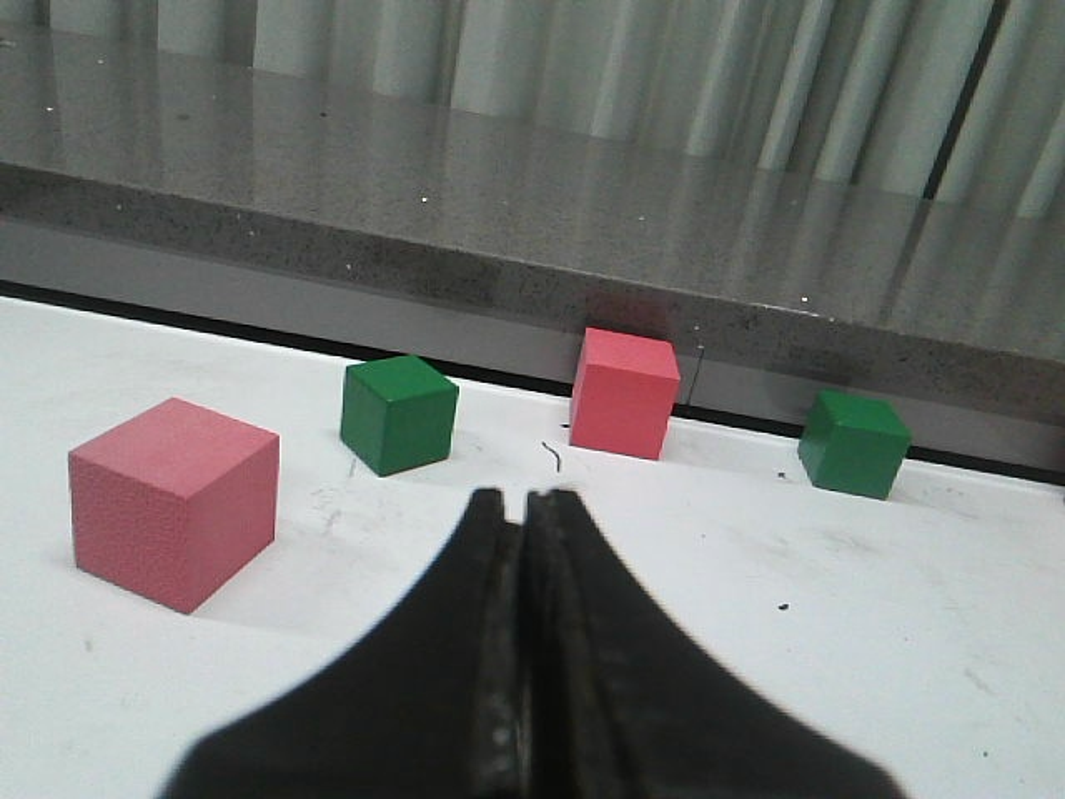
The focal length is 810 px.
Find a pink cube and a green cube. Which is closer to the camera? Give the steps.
Pink cube: at (175, 486), depth ≈ 32.4 cm
Green cube: at (396, 420), depth ≈ 45.0 cm
Depths: 32.4 < 45.0
Answer: pink cube
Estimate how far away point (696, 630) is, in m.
0.39
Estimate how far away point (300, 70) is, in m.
1.13
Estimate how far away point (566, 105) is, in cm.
114.6
